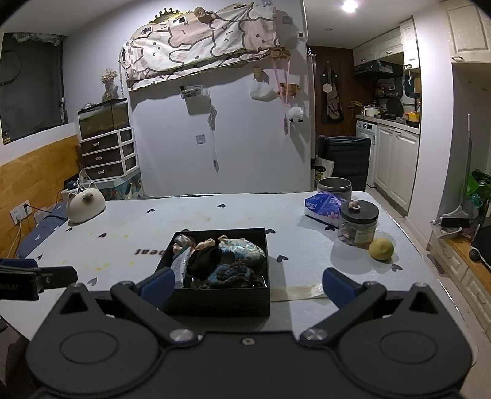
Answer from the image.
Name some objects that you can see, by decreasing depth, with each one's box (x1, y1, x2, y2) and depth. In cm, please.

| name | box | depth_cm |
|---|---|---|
| white washing machine | [356, 120, 378, 188] | 271.2 |
| white drawer cabinet | [353, 42, 376, 66] | 227.7 |
| white drawer cabinet | [375, 125, 419, 211] | 196.1 |
| white drawer cabinet | [373, 29, 403, 59] | 161.3 |
| black chair | [317, 136, 372, 191] | 138.8 |
| white drawer cabinet | [79, 126, 139, 181] | 120.4 |
| glass fish tank | [78, 98, 130, 140] | 111.7 |
| white cat-shaped lamp | [66, 183, 106, 224] | 71.3 |
| purple tissue pack | [304, 192, 345, 227] | 60.1 |
| clear jar | [338, 216, 378, 249] | 49.3 |
| yellow round fruit | [369, 238, 394, 261] | 43.9 |
| black box | [156, 228, 270, 317] | 34.2 |

